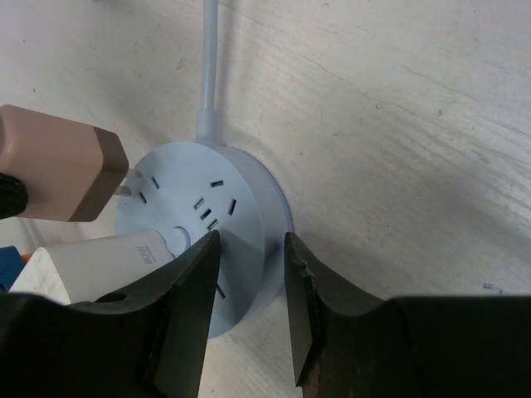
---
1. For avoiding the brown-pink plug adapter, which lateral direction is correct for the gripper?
Right
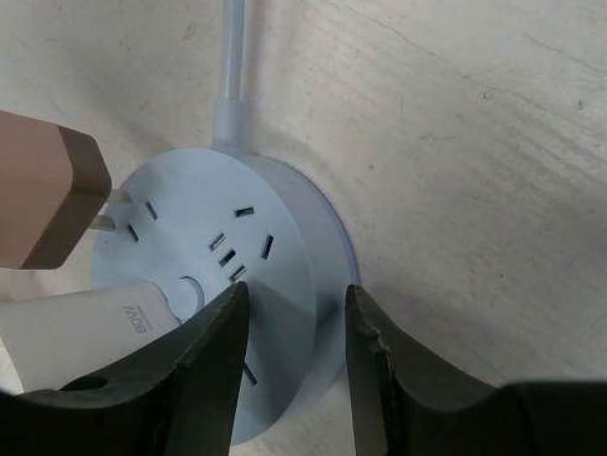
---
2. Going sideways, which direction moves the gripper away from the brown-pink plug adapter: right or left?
Right
